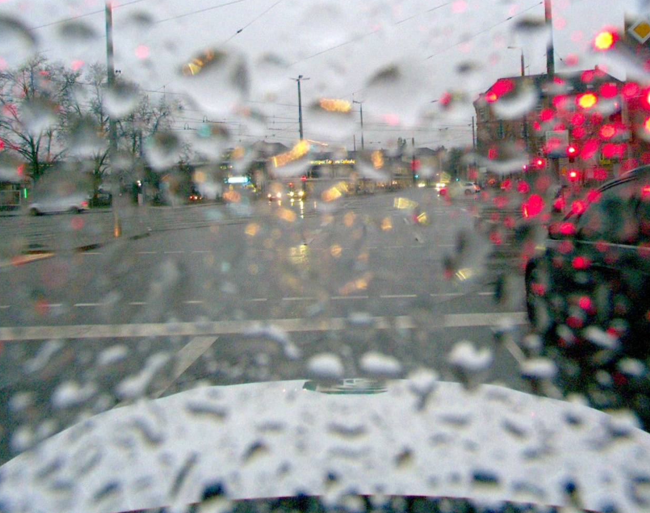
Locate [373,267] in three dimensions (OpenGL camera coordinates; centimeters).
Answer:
(91, -19, -961)

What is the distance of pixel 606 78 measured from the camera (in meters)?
9.30

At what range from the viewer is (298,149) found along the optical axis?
56.1 m

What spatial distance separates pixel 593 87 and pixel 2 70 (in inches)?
446

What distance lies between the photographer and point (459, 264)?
996cm

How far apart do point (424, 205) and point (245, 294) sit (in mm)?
24550

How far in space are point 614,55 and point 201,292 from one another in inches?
339

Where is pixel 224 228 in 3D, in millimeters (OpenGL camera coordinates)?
(-3772, 1078, -19268)

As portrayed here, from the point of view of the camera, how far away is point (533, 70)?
9.71 m

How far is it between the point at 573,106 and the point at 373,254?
16.8ft

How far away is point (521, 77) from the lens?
9825 millimetres

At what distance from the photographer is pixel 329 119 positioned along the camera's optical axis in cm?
5555

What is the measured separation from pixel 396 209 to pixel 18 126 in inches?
827

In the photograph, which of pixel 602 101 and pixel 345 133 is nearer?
pixel 602 101

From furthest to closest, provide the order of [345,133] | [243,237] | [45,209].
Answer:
[345,133]
[45,209]
[243,237]

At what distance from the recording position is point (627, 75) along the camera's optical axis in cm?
913

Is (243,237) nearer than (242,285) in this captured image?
No

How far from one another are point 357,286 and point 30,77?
746cm

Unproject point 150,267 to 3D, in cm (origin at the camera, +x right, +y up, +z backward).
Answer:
(-345, -19, -1030)

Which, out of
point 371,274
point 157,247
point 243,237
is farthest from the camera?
point 243,237

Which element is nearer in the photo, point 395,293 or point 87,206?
point 395,293

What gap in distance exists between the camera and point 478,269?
9332 millimetres

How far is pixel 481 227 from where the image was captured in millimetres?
49488
